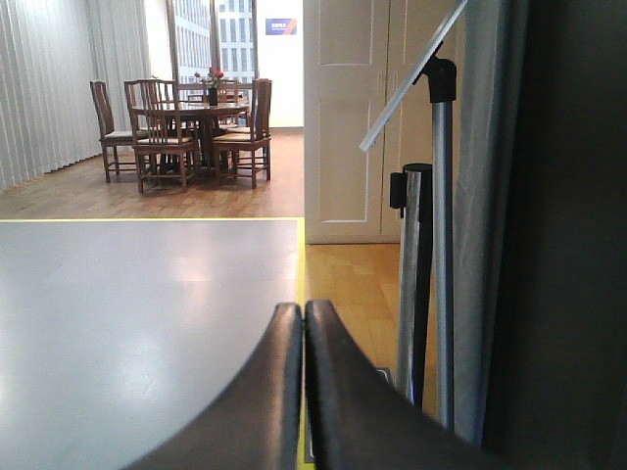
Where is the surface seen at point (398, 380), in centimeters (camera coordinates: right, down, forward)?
(22.1, 37.4, 110.8)

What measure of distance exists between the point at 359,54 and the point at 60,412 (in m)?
2.595

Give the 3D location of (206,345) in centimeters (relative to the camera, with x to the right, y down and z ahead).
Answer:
(-42.6, 58.2, 219.6)

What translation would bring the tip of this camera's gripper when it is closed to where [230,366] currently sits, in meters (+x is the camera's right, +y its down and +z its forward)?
(-0.328, 0.675, 2.158)

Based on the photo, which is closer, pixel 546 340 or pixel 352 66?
pixel 546 340

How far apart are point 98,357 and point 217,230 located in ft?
5.972

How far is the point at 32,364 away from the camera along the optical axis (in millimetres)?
2112

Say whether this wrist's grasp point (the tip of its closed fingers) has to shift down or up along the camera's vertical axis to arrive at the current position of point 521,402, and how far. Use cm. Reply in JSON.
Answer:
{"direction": "down", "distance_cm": 33.9}

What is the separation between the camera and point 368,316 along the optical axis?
2596 mm

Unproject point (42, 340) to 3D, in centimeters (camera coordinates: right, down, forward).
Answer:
(-121.8, 58.7, 231.9)

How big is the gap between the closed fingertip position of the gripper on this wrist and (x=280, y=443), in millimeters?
56

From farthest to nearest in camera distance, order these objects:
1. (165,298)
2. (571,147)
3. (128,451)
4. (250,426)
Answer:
(165,298), (128,451), (571,147), (250,426)

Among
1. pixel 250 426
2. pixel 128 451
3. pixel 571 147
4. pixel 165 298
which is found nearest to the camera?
pixel 250 426

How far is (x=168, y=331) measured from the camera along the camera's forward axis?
2.353 metres

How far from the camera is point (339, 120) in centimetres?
335.8

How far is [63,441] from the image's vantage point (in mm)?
1644

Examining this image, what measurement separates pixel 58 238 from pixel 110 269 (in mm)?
794

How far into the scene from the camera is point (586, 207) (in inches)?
30.31

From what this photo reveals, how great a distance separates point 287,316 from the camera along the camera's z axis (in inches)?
4.25

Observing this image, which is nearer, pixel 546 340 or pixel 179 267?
pixel 546 340

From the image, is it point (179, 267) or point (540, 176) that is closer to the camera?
point (540, 176)

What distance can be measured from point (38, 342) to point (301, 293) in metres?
1.383

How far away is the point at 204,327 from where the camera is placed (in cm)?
237.6

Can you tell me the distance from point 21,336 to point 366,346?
1.660 metres

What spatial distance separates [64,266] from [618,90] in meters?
3.233

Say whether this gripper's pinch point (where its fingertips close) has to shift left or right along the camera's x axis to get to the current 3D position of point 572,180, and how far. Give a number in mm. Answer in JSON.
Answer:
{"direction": "right", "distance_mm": 444}

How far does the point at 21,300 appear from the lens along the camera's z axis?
8.958 ft
